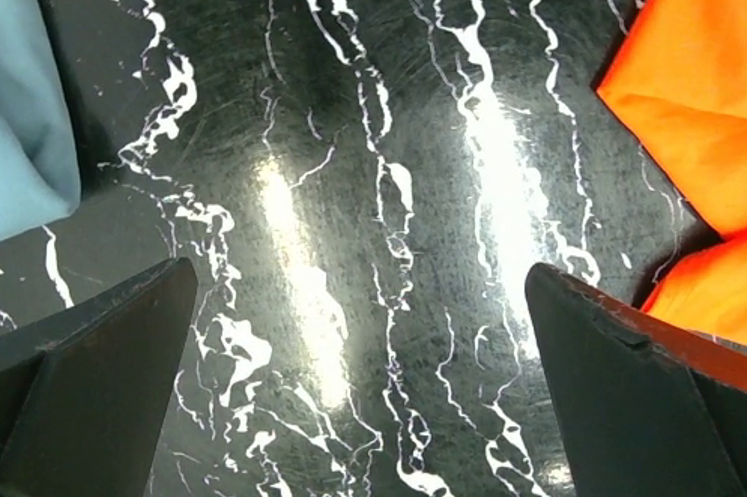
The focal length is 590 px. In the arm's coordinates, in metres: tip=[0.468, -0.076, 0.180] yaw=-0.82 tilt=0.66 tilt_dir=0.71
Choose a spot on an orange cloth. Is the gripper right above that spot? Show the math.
Orange cloth: at (728, 75)
Where the gripper would land: (355, 171)
Error right in the image ≈ 0.177 m
Error up in the image ≈ 0.052 m
Image right, in the arm's axes = (cos(yaw), sin(yaw)) = (cos(-0.82), sin(-0.82)) = (0.682, -0.731)
Image up, in the arm's axes = (-sin(yaw), cos(yaw)) = (0.731, 0.682)
Move = error right * image right + error up * image up = 0.177 * (0.682, -0.731) + 0.052 * (0.731, 0.682) = (0.159, -0.094) m
New position = tip + move = (0.468, -0.076) + (0.159, -0.094) = (0.627, -0.170) m
Distance to move = sqrt(0.159^2 + (-0.094)^2) = 0.185 m
Lined up (within 0.02 m)? 0.185 >= 0.02, so no
